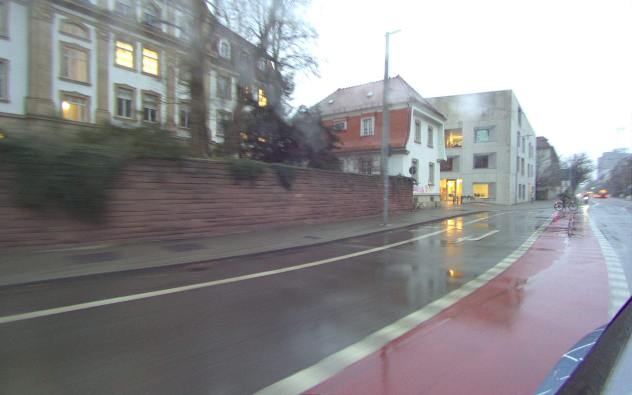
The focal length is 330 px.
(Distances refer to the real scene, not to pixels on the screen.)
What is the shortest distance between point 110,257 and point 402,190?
18.1 m

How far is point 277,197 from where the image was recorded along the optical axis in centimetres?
1272

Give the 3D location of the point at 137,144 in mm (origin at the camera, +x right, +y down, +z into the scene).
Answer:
(-4847, -1318, 9065)

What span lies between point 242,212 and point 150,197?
308cm

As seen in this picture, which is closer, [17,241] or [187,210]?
[17,241]

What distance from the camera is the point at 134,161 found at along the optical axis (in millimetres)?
8995

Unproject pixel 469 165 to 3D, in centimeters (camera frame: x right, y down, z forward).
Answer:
(2053, -357, 4261)

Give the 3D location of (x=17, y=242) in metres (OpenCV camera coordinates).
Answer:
(-6.76, 1.08, 7.50)

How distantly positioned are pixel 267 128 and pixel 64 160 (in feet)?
30.2

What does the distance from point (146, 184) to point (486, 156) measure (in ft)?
152

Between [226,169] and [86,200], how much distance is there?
410 centimetres

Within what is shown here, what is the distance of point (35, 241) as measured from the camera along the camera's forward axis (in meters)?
7.70

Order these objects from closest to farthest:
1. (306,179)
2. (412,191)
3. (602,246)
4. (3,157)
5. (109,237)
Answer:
(3,157), (109,237), (602,246), (306,179), (412,191)

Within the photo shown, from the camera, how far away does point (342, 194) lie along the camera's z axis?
53.4 ft

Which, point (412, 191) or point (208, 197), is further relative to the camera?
point (412, 191)

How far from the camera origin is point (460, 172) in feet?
142

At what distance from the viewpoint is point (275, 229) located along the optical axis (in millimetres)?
12522

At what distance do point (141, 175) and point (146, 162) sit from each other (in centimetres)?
37

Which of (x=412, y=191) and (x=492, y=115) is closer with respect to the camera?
(x=412, y=191)

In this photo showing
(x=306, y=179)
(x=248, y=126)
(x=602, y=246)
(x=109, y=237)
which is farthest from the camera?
(x=248, y=126)

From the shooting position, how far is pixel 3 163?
7.30 meters

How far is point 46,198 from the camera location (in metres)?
7.75

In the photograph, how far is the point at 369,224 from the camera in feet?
47.9
